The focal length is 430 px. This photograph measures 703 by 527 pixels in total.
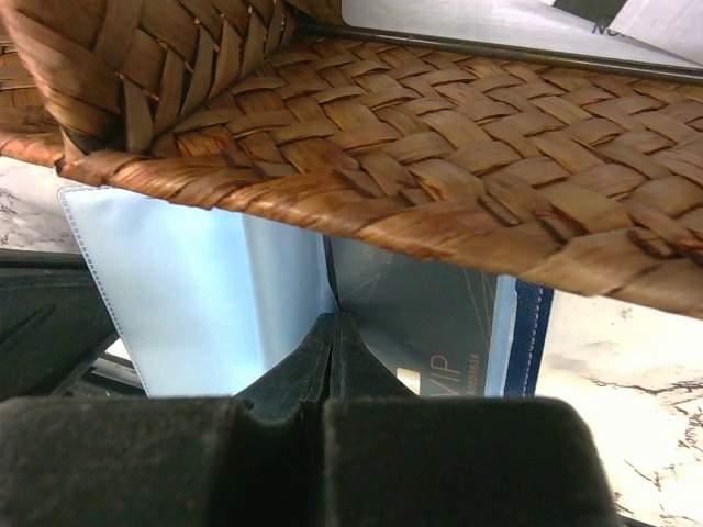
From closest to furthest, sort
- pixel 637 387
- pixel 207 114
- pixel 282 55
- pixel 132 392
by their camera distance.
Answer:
pixel 207 114, pixel 282 55, pixel 637 387, pixel 132 392

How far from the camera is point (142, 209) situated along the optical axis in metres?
0.15

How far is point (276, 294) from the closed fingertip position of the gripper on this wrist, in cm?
2.4

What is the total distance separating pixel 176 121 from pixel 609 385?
14.5cm

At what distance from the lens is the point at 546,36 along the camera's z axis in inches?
3.74

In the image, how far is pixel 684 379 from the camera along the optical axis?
12.9 cm

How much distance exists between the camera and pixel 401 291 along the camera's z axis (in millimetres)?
143

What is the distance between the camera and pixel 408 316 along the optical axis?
0.481ft

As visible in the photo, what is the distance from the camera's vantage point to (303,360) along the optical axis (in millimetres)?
98

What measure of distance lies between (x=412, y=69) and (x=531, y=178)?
4.8 centimetres

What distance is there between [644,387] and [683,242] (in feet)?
0.35

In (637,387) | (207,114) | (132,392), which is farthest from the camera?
(132,392)

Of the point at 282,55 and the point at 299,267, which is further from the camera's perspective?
the point at 299,267

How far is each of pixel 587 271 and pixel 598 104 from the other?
56mm

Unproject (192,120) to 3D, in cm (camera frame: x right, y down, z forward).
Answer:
(-2.8, -2.5, 7.4)

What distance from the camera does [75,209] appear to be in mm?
154

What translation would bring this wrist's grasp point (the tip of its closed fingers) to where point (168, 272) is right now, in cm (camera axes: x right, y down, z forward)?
(-6.3, -1.7, 1.1)

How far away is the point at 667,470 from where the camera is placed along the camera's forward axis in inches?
5.81

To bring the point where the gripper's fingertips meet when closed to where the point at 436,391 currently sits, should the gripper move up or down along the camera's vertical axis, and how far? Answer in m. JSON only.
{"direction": "down", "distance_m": 0.026}

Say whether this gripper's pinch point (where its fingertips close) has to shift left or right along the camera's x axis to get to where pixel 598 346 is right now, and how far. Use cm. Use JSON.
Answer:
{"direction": "right", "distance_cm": 8.2}

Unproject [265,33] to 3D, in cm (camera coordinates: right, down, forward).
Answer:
(-2.0, -5.1, 9.4)

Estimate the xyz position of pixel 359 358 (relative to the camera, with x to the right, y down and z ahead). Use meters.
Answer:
(0.001, 0.021, 0.100)

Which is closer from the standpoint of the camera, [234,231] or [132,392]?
[234,231]

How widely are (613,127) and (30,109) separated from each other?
98mm

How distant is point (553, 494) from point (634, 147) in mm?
62

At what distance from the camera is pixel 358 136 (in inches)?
2.68

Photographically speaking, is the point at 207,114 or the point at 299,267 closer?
the point at 207,114
